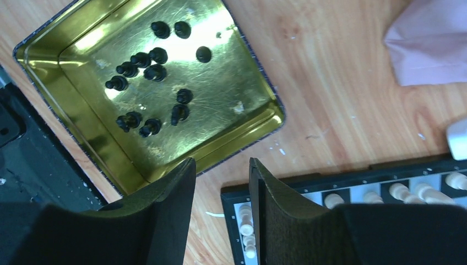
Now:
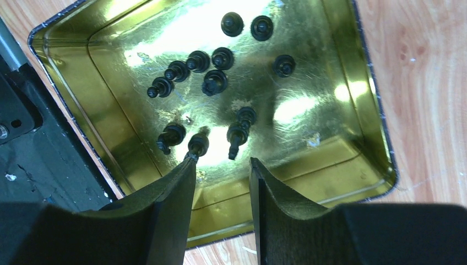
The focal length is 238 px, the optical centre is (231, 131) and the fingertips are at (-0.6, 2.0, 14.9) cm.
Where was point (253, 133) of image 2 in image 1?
[192, 108]
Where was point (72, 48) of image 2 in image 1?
[47, 61]
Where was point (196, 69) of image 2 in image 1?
[139, 64]
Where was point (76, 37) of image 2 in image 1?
[49, 53]
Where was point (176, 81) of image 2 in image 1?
[127, 77]
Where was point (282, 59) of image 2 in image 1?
[201, 49]
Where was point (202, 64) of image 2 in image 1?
[144, 61]
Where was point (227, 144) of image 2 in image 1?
[173, 120]
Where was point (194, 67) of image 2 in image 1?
[136, 61]
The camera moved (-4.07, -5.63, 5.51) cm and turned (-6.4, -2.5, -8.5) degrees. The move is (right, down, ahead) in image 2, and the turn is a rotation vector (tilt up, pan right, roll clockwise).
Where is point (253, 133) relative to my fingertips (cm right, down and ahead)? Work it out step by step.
Match in image 1: (192, 108)
Lens distortion: small
Corrected for the turn = (192, 108) rotated by (6.4, 2.5, 8.5) degrees = (208, 76)
Parallax in y = 76 - 133 = -57 px
Pixels from centre = 76 - 131 = -55 px
Depth = (focal length * move down - pixels from centre * move ahead) / parallax = (238 * (-5.63) - (-55) * 5.51) / (-57) = (-1339.94 - (-303.05)) / (-57) = -1036.89 / (-57) = 18.2 cm
Right of the camera = (x - centre x) * depth / focal length = (253 - 231) * 18.2 / 238 = 1.7 cm
Down from the camera = (y - centre y) * depth / focal length = (133 - 131) * 18.2 / 238 = 0.2 cm
Offset = (right, down, depth) - fingertips = (1.7, 0.2, 18.2) - (-0.6, 2.0, 14.9) = (2.3, -1.8, 3.3) cm
Would the fingertips close on that exact spot? no
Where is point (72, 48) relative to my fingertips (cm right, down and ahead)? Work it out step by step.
Match in image 1: (47, 61)
Lens distortion: small
Corrected for the turn = (47, 61) rotated by (6.4, 2.5, 8.5) degrees = (69, 7)
Parallax in y = 7 - 48 = -41 px
Pixels from centre = 7 - 131 = -124 px
Depth = (focal length * move down - pixels from centre * move ahead) / parallax = (238 * (-5.63) - (-124) * 5.51) / (-41) = (-1339.94 - (-683.24)) / (-41) = -656.7 / (-41) = 16.0 cm
Right of the camera = (x - centre x) * depth / focal length = (72 - 231) * 16.0 / 238 = -10.7 cm
Down from the camera = (y - centre y) * depth / focal length = (48 - 131) * 16.0 / 238 = -5.6 cm
Offset = (right, down, depth) - fingertips = (-10.7, -5.6, 16.0) - (-0.6, 2.0, 14.9) = (-10.1, -7.6, 1.1) cm
Would the fingertips close on that exact spot? no
